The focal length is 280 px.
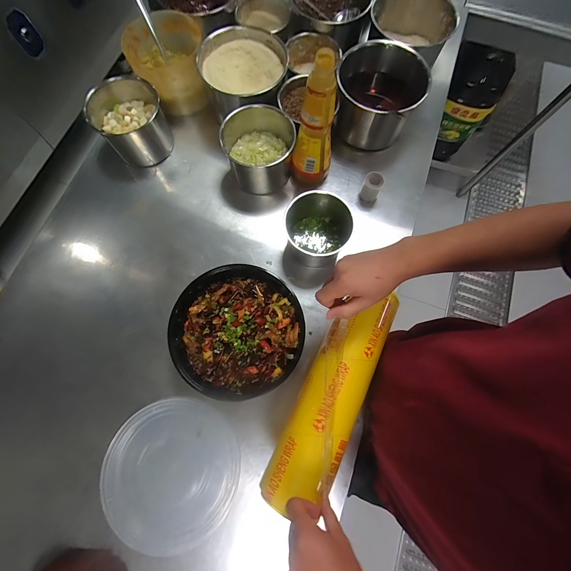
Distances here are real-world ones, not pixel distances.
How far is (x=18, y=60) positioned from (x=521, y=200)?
2680 mm

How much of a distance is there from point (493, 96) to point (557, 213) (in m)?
1.26

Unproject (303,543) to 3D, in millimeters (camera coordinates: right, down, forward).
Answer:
(19, 276, 300)

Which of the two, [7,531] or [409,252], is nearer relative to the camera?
[409,252]

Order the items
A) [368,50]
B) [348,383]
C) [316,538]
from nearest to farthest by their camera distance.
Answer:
[316,538], [348,383], [368,50]

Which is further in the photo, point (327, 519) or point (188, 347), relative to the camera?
point (188, 347)

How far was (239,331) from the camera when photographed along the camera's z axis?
19.32 inches

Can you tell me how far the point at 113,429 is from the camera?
52.5 cm

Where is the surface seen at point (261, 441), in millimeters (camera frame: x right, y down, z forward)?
(-44, 292, 527)

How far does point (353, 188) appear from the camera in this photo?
26.94 inches

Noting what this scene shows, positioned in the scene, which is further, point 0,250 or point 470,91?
point 0,250

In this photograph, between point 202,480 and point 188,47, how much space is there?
958 millimetres

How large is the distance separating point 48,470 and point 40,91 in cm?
167.8

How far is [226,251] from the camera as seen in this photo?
624 millimetres

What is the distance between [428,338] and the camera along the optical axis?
0.43 m

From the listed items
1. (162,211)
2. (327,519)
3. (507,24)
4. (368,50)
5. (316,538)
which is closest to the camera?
(316,538)

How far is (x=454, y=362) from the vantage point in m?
0.33

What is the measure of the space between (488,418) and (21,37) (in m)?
1.81

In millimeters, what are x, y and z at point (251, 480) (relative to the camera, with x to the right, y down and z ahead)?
(-61, 350, 505)

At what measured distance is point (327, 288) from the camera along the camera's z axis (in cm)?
39.0

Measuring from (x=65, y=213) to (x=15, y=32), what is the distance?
39.45 inches

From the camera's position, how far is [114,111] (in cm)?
65.0

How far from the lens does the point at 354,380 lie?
1.400 feet
